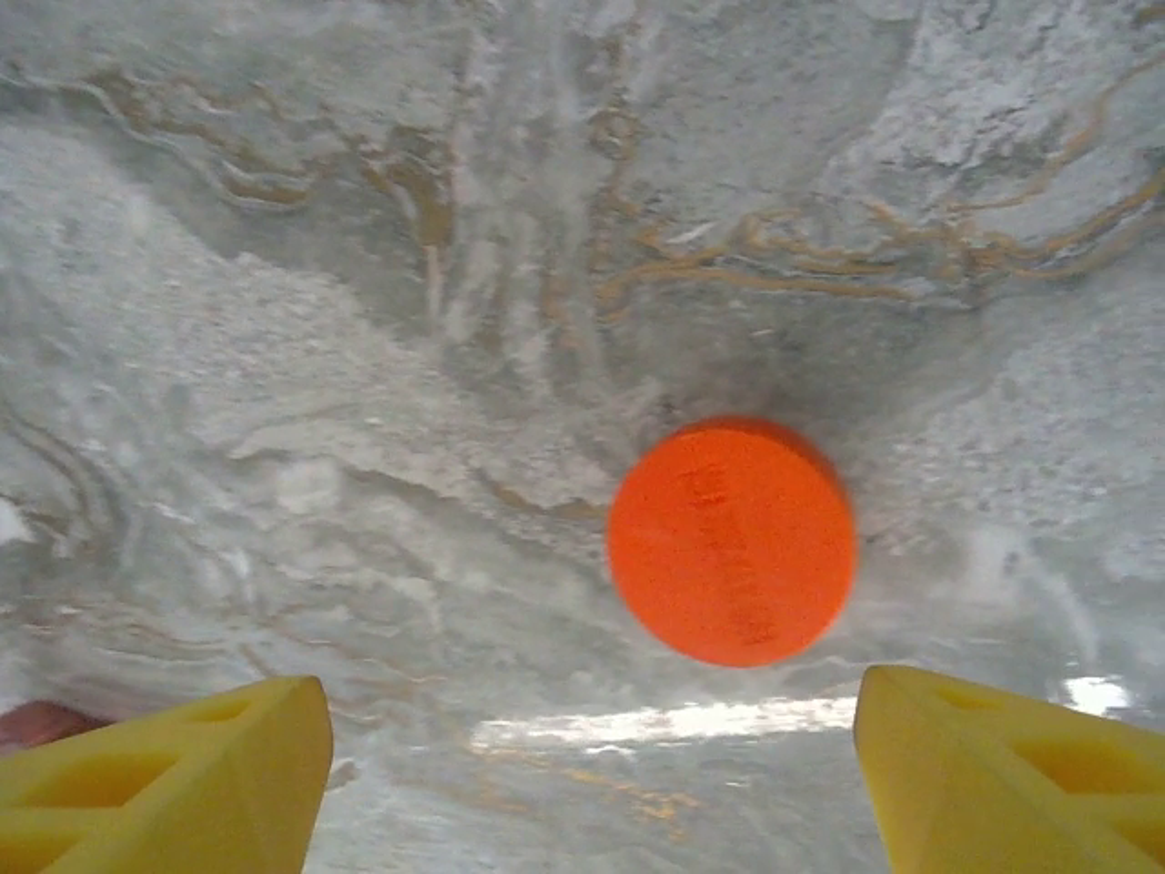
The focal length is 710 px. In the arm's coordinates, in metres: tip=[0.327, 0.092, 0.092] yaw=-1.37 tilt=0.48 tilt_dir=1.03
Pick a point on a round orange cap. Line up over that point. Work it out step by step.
Round orange cap: at (730, 528)
Going straight down, the gripper lands at: (691, 575)
Error right in the picture ≈ 0.007 m
Error up in the picture ≈ 0.011 m
Picture right, in the arm's axes = (cos(yaw), sin(yaw)) = (cos(-1.37), sin(-1.37)) = (0.199, -0.980)
Picture up, in the arm's axes = (-sin(yaw), cos(yaw)) = (0.980, 0.199)
Move = error right · picture right + error up · picture up = 0.007 · (0.199, -0.980) + 0.011 · (0.980, 0.199) = (0.012, -0.005) m
New position = tip + move = (0.327, 0.092) + (0.012, -0.005) = (0.339, 0.087) m
Length of the move = √(0.012² + (-0.005)²) = 0.013 m
Lined up to begin with (within 0.02 m)? 0.013 < 0.02, so yes
